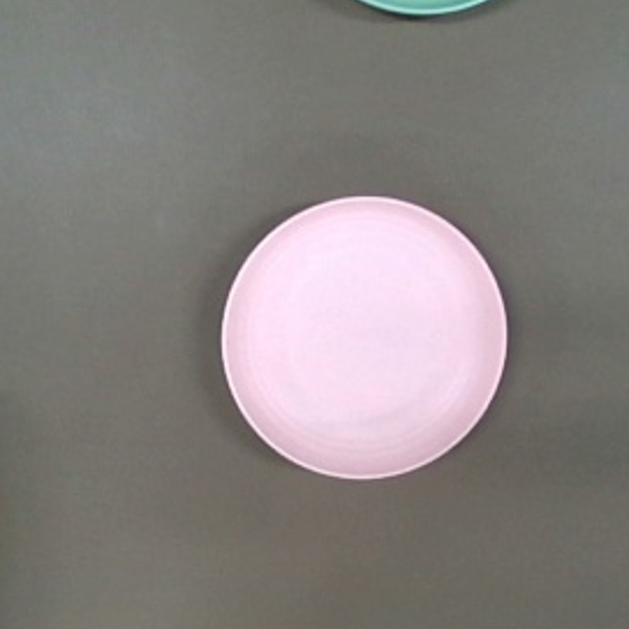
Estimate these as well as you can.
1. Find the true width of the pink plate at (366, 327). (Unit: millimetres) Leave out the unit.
199
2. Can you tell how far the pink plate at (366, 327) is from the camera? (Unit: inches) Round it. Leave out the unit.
25
